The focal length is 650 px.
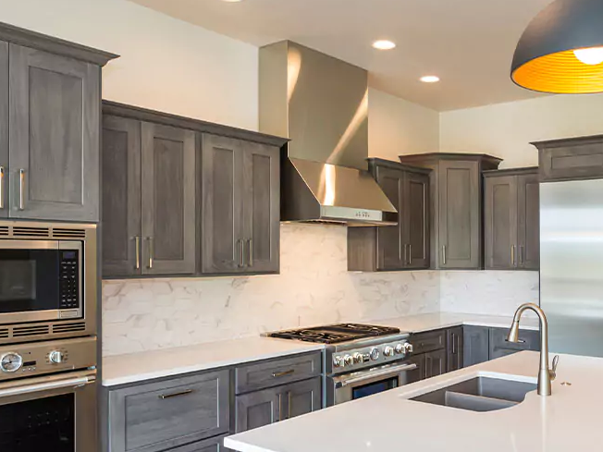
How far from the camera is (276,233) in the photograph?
4.22m

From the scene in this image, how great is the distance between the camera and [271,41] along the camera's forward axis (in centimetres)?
440

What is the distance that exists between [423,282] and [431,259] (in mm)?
446

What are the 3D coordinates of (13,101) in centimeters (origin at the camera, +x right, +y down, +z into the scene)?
(-115, -50, 286)

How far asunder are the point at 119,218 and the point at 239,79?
1440 mm

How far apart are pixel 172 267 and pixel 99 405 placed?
84 centimetres

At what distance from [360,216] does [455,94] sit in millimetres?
1851

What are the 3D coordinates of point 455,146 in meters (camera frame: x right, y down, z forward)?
(1.50, -0.77, 6.22)

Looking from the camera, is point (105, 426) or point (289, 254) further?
point (289, 254)

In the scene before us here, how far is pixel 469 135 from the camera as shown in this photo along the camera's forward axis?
6.13 m

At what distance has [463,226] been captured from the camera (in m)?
5.53

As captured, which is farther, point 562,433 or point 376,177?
point 376,177

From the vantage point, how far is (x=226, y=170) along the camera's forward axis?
155 inches

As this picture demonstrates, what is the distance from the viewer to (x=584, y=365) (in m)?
2.97

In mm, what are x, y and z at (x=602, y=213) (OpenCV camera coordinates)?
(2165, -92, 4442)

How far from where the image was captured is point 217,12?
393cm

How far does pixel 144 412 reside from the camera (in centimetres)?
324

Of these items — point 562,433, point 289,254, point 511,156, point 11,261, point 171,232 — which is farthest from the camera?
point 511,156

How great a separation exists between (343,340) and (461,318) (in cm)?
171

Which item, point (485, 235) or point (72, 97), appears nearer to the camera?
point (72, 97)

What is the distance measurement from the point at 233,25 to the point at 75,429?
2.48 metres

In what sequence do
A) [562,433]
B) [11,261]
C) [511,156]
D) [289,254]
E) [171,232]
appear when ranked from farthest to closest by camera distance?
[511,156] → [289,254] → [171,232] → [11,261] → [562,433]

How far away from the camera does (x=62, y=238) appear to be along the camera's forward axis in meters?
2.97
